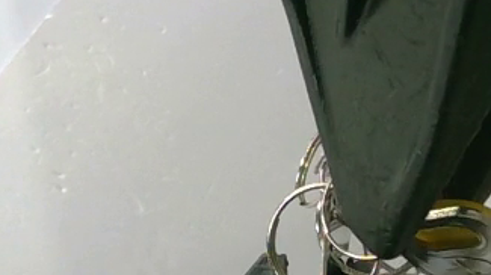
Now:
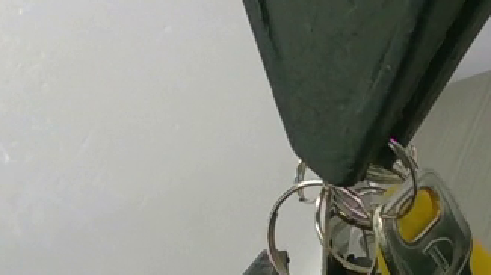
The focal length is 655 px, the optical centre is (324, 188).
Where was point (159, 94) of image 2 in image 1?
[276, 135]
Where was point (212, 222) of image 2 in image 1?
hidden
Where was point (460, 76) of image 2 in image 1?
out of view
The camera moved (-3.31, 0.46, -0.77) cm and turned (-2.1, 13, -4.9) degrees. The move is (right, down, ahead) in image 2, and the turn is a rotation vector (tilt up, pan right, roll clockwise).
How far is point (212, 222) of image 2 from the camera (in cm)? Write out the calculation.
Match in image 1: hidden, so can't triangulate
Depth ≈ 76.9 cm
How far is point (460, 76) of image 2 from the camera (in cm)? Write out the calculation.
Match in image 1: out of view, so can't triangulate
Depth ≈ 91.1 cm
